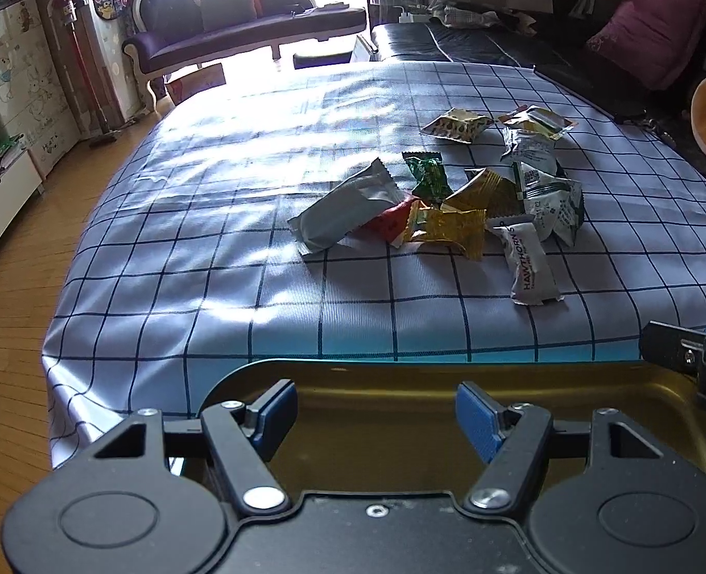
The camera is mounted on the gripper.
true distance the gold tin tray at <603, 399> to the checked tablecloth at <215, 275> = 263 mm.
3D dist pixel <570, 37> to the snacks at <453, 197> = 2104 mm.
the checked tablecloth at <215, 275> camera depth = 257 mm.
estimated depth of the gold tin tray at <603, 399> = 187 mm.
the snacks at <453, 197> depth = 258 mm.
